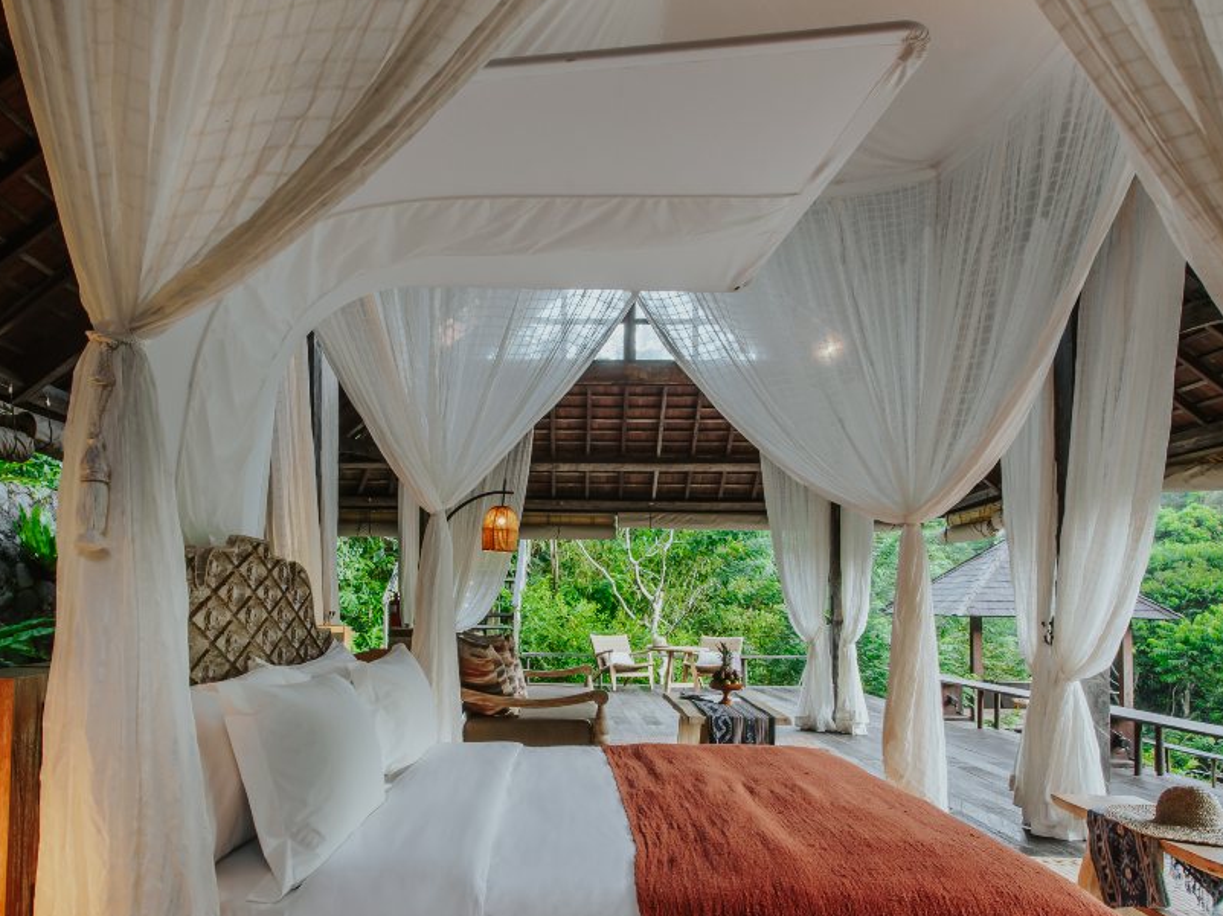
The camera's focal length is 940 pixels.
Prompt: So which is further, the straw hat at (1193, 820) or the white pillow at (304, 770)?
Response: straw hat

Prompt: how far between the surface at (320, 64) and the white pillow at (304, 770)
[meters]
Response: 1.21

Prompt: From the straw hat at (1193, 820), how far is the surface at (1159, 75)? [meters]
Response: 1.97

Prompt: Quick one: depth of the surface at (320, 64)? [meters]
Response: 1.46

